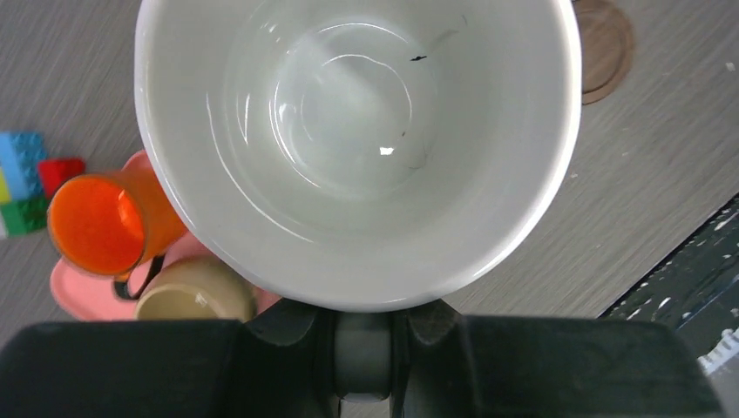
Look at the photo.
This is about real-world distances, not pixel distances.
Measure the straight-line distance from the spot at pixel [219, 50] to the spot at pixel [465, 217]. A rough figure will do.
8 cm
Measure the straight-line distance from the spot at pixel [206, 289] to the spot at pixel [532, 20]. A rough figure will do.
32 cm
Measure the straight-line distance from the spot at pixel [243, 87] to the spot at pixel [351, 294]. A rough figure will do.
7 cm
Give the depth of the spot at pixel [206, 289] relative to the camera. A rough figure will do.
32 cm
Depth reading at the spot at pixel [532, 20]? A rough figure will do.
8 cm
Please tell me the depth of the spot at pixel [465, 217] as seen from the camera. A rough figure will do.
9 cm
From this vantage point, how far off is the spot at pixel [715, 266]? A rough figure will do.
38 cm
